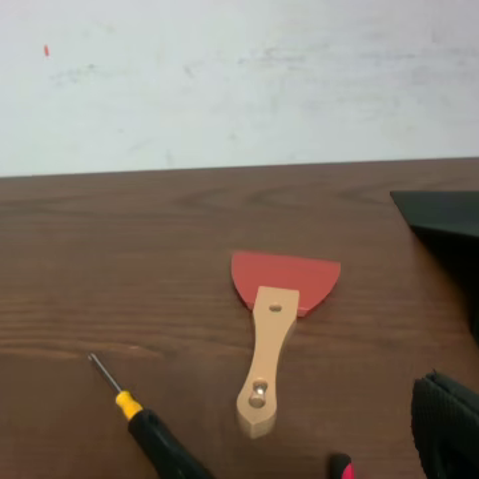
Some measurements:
> If the image were wrongly displayed as its mirror image, which way would one look from the orange-bladed scraper located at x=276, y=331 to find the black-handled screwdriver located at x=143, y=426, right or left?
right
> With sorted(objs, key=lambda o: -o.x), would the black-handled screwdriver located at x=143, y=426 appear before or after a detection at the image's centre column?
after
> Ranked by vertical place in the image, with rank 1 nearest the top edge, which of the black-handled screwdriver located at x=143, y=426 or the orange-bladed scraper located at x=276, y=331 has the higher-numbered rank?
the black-handled screwdriver
